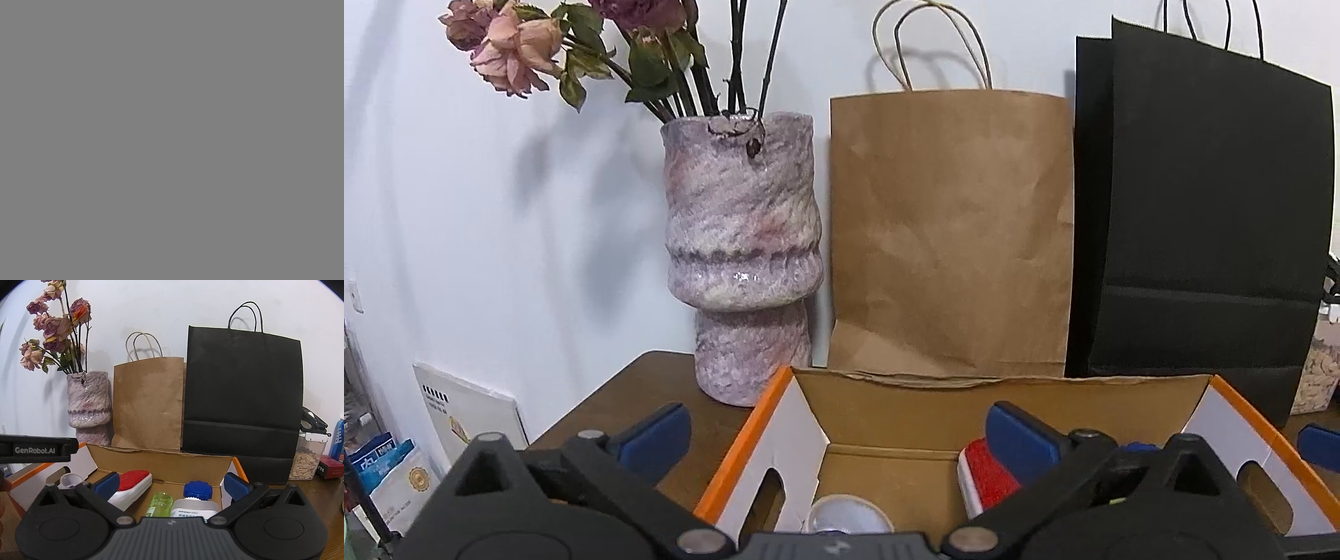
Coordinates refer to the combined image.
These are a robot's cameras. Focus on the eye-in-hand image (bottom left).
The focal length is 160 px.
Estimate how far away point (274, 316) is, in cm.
28.8
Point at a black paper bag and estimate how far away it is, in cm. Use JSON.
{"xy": [240, 396], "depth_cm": 28.4}
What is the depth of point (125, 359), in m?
0.428
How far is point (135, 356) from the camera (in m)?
0.418
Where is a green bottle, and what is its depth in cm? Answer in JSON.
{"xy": [160, 503], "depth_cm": 21.5}
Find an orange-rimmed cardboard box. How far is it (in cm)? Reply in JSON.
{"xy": [237, 464], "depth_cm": 25.4}
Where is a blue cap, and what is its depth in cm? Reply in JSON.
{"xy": [198, 491], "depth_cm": 26.8}
